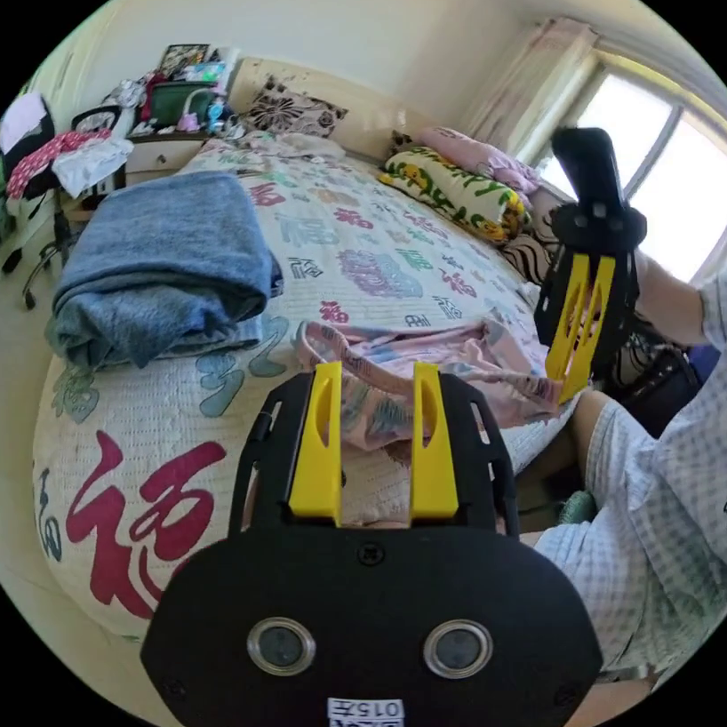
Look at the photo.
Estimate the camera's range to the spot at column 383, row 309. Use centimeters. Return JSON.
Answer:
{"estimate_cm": 44.1}
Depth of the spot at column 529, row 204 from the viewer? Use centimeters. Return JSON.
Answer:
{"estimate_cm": 114.5}
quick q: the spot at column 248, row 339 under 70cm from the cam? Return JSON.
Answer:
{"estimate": true}
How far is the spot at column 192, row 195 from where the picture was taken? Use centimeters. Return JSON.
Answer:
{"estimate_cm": 24.1}
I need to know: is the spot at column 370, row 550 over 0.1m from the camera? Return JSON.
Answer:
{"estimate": false}
